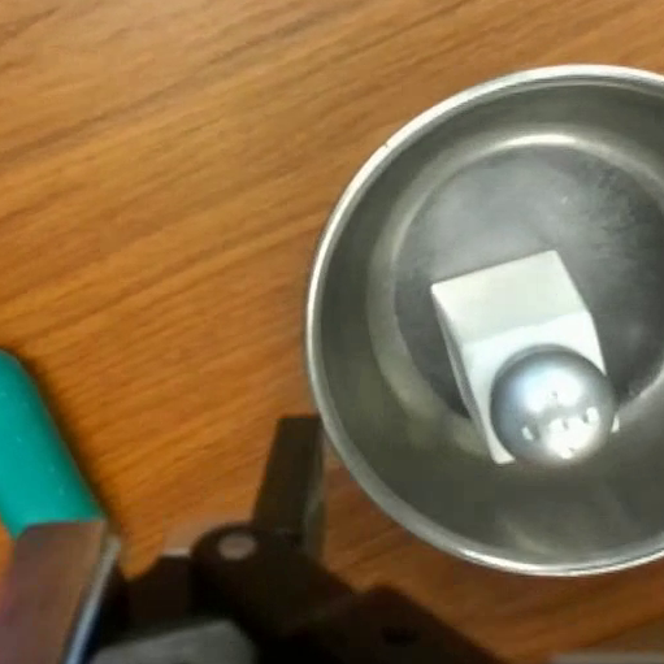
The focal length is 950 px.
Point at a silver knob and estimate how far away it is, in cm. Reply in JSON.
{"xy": [552, 393], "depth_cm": 22.0}
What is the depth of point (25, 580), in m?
0.11
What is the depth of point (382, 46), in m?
0.25
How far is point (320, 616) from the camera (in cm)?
9.5
